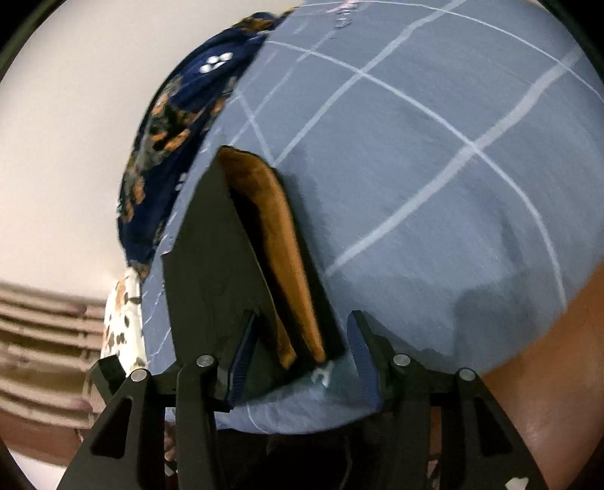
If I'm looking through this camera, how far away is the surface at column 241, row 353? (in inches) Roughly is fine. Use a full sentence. The surface at column 241, row 353 has a depth from the camera of 3 in.
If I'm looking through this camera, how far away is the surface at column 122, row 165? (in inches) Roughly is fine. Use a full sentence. The surface at column 122, row 165 has a depth from the camera of 18 in.
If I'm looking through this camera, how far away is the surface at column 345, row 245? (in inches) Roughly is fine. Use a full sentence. The surface at column 345, row 245 has a depth from the camera of 6 in.
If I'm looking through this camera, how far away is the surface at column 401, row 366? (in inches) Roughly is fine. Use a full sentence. The surface at column 401, row 366 has a depth from the camera of 3 in.
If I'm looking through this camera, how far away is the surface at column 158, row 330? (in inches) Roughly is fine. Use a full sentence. The surface at column 158, row 330 has a depth from the camera of 18 in.
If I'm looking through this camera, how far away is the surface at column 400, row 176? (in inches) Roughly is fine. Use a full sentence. The surface at column 400, row 176 has a depth from the camera of 5 in.
